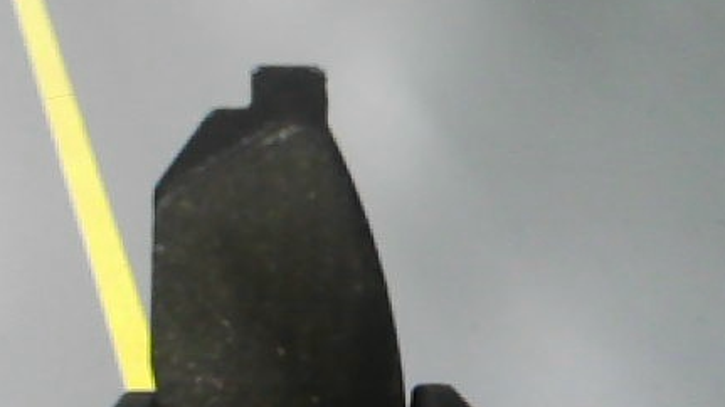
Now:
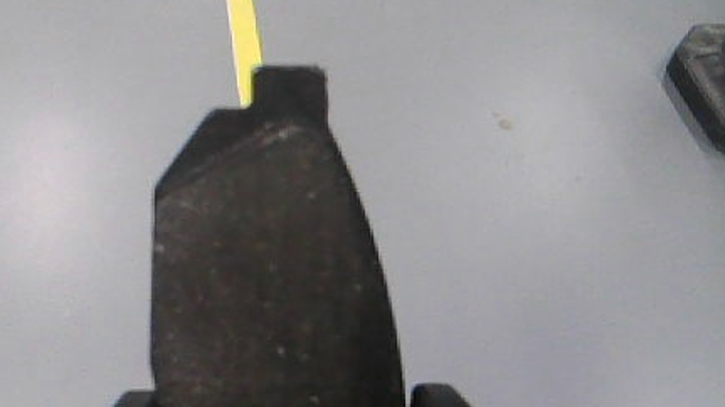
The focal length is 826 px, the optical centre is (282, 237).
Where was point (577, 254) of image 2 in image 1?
[577, 255]
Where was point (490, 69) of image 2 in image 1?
[489, 70]
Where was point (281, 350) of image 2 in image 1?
moved
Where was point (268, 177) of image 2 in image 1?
moved
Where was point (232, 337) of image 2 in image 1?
moved
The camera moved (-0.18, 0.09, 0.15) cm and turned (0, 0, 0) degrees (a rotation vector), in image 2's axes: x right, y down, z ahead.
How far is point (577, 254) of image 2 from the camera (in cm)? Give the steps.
In image 1: (577, 255)
Lens distortion: small
With the camera's turn undone = (577, 255) rotated by (0, 0, 0) degrees = (577, 255)
Shift in y = 255 - 254 = 1 px, too small to triangulate
Depth ≈ 140.5 cm
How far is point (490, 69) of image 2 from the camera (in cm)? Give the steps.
In image 1: (489, 70)
Lens distortion: small
With the camera's turn undone = (489, 70) rotated by (0, 0, 0) degrees = (489, 70)
Shift in x = 489 - 490 = -1 px, too small to triangulate
Depth ≈ 164.4 cm
